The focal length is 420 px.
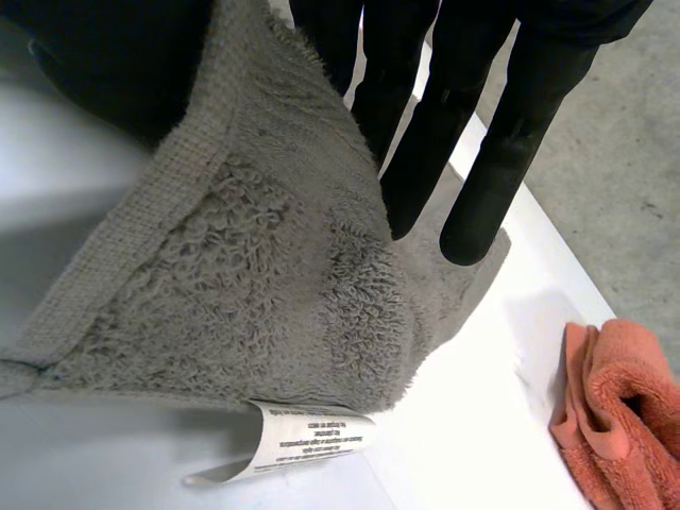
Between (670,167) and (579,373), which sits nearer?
(579,373)

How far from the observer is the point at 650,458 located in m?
0.24

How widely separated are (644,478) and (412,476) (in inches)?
6.28

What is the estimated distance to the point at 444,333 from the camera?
9.17 inches

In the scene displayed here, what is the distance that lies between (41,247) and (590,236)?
25.04 inches

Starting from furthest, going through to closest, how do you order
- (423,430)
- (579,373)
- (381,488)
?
(579,373) > (423,430) > (381,488)

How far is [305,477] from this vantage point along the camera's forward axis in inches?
5.43

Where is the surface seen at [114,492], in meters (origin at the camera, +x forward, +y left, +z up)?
(0.101, 0.054, -0.059)

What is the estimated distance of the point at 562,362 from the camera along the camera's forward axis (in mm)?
343

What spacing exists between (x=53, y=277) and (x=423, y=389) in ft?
0.53

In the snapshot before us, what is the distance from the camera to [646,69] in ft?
1.65

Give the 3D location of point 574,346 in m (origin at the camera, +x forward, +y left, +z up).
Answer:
(0.351, -0.201, -0.081)

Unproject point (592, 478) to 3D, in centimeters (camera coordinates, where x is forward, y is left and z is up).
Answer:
(24.7, -15.2, -13.5)

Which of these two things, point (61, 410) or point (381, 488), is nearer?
point (61, 410)

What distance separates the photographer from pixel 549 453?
255 millimetres

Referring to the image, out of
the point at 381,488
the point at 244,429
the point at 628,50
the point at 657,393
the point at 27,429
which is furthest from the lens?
the point at 628,50

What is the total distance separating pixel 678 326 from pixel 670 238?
121 mm

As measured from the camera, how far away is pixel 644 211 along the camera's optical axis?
53.8 cm

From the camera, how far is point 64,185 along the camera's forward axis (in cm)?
13.2

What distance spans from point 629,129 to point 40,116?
61.8 centimetres

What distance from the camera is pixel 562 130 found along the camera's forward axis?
0.56 metres

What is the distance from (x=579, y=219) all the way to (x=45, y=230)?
628 millimetres

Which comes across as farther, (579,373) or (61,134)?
(579,373)
